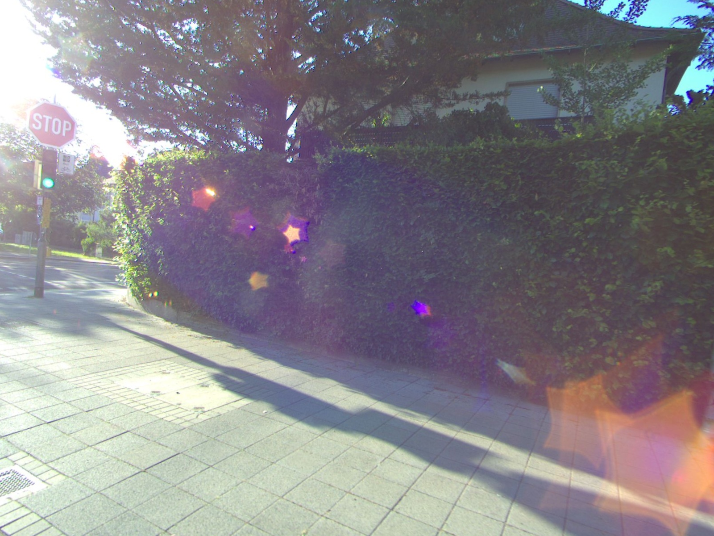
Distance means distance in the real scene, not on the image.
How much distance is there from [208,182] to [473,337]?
15.4 feet

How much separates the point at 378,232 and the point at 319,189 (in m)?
1.09

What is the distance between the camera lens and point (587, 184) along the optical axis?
4684mm

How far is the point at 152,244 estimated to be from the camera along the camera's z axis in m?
8.31

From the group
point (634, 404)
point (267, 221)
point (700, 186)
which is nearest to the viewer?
point (700, 186)

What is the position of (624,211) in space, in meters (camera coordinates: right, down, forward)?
(2.61, -0.53, 4.47)

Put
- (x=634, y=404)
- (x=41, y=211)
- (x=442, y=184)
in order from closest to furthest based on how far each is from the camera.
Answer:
1. (x=634, y=404)
2. (x=442, y=184)
3. (x=41, y=211)

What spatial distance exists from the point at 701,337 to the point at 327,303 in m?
4.14

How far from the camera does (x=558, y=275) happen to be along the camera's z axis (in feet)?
16.0

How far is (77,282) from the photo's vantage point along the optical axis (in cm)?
1453

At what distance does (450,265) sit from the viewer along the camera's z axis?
17.8 ft

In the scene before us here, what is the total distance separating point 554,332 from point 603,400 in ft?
2.61

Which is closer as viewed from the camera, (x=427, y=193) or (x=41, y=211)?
(x=427, y=193)

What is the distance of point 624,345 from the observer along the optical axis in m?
4.60

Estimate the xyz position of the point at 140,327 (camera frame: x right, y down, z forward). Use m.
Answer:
(-3.57, 0.94, 7.05)

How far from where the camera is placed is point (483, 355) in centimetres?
530

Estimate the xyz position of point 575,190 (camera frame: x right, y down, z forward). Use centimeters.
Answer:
(229, -78, 477)

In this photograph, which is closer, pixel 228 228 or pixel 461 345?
pixel 461 345

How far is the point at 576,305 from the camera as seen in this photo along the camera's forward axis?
482 centimetres

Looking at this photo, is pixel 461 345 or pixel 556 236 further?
pixel 461 345

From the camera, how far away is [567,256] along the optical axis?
15.7ft

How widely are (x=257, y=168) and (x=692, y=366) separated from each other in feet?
18.8

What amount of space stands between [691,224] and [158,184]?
7472 millimetres
